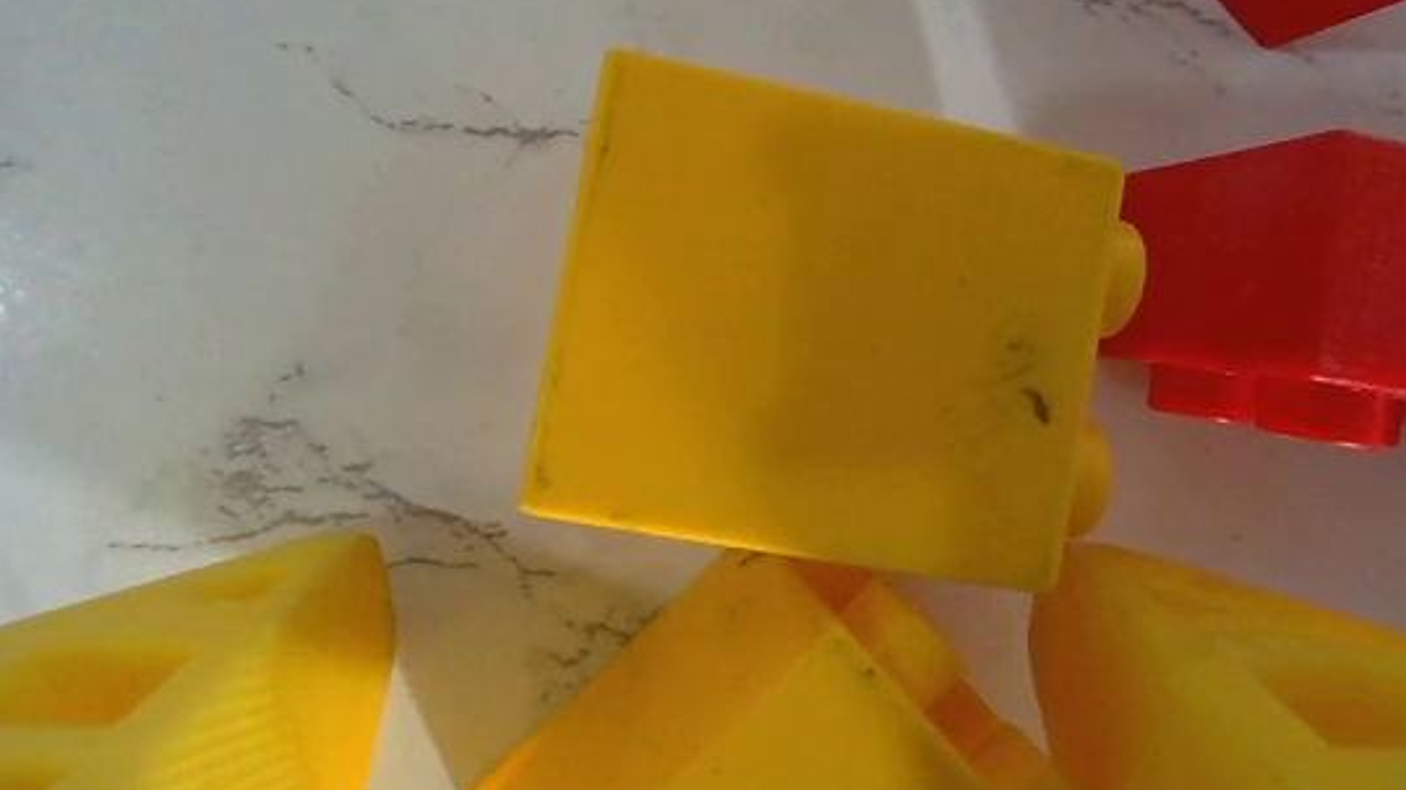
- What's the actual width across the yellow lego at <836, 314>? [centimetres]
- roughly 3.7 centimetres
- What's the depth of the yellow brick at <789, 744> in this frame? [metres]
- Approximately 0.071 metres.
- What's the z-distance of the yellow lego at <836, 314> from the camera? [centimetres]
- Roughly 7.0 centimetres.
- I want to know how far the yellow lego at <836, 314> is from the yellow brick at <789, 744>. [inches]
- roughly 1.2 inches
